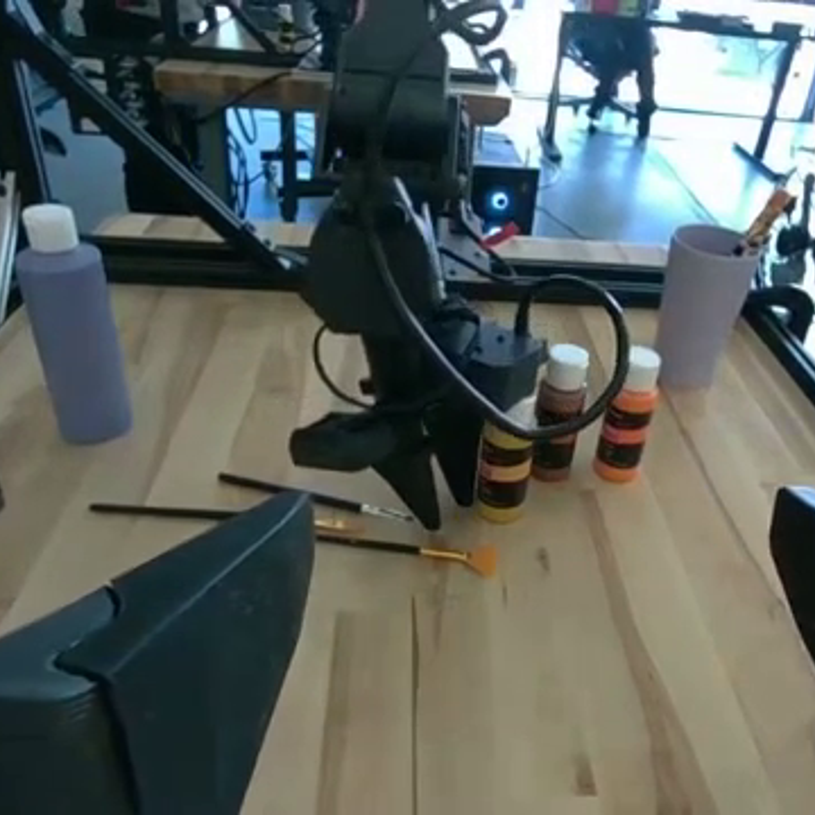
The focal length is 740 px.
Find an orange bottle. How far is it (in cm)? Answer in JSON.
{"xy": [628, 415], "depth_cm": 51.3}
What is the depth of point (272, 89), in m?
1.604
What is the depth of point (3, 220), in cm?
64.8
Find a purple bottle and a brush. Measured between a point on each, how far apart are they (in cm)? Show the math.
Purple bottle: at (59, 263), depth ~ 45.4 cm
Brush: at (478, 558), depth ~ 46.5 cm
Gap across the image ~ 32.0 cm
Depth gap = 46.5 - 45.4 = 1.1 cm
Total distance = sqrt(gap across the image**2 + depth gap**2) = sqrt(32.0**2 + 1.1**2) = 32.0 cm
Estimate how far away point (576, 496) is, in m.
0.527
